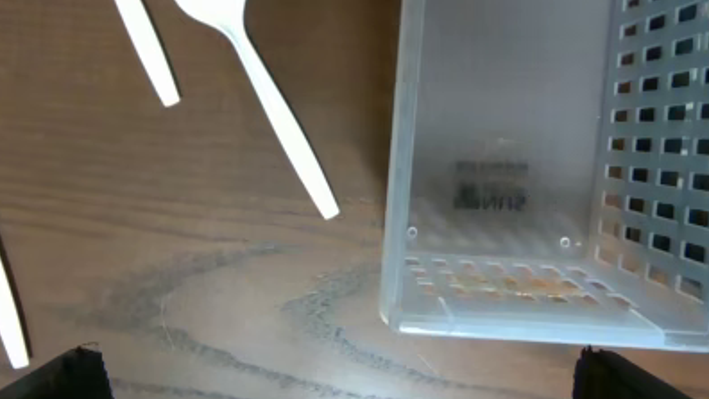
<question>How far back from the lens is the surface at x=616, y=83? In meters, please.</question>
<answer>0.292</answer>
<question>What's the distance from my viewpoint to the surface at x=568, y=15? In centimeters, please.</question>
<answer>28.8</answer>
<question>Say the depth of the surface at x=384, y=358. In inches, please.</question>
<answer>11.9</answer>
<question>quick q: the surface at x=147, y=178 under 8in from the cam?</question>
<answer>No.</answer>
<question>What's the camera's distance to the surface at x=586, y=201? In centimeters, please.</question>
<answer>30.0</answer>
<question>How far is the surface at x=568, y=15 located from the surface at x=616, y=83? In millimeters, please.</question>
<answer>42</answer>
